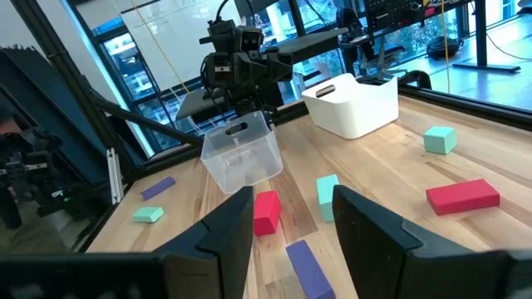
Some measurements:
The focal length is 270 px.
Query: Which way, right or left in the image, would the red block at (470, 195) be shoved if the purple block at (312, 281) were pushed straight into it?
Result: right
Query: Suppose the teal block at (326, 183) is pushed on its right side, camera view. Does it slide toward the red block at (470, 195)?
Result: no
